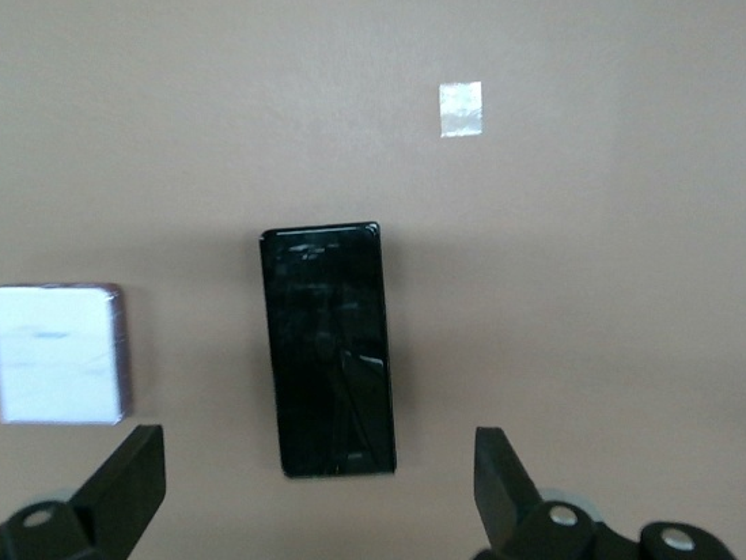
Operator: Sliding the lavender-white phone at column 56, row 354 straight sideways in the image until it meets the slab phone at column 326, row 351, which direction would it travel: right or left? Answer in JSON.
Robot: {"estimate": "right"}
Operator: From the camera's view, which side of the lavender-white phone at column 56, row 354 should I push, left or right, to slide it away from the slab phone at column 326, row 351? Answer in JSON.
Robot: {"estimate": "right"}
